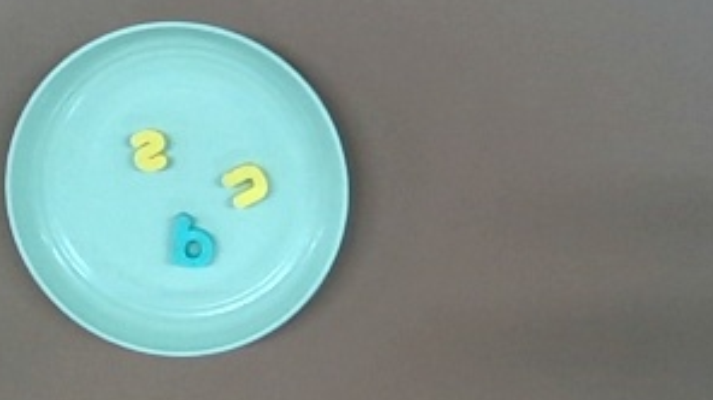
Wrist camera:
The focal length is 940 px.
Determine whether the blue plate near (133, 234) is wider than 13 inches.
no

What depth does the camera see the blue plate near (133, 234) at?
56.3 centimeters

